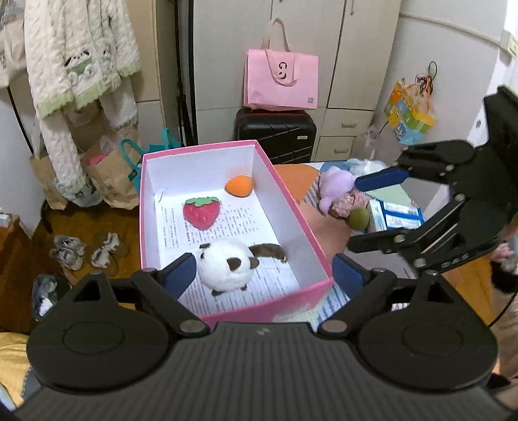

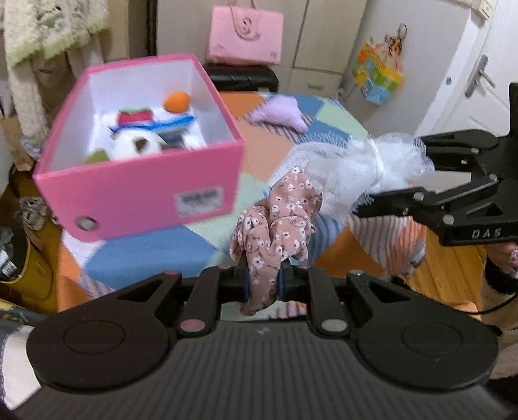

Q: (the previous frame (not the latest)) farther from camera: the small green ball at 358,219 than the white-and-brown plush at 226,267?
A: Yes.
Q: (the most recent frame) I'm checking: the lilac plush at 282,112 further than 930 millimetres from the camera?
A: No.
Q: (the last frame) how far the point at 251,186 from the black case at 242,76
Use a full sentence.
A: The point at 251,186 and the black case at 242,76 sit about 772 millimetres from each other.
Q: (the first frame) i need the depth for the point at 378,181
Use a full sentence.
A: The depth at the point at 378,181 is 223 millimetres.
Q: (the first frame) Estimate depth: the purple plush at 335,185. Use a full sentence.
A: The purple plush at 335,185 is at a depth of 444 millimetres.
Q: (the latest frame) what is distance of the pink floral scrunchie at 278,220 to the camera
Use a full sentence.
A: The picture puts the pink floral scrunchie at 278,220 at a depth of 135 millimetres.
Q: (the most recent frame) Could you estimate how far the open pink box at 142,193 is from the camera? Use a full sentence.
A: The depth of the open pink box at 142,193 is 204 millimetres.
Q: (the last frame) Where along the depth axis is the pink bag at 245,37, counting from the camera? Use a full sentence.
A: The camera sees the pink bag at 245,37 at a depth of 849 millimetres.
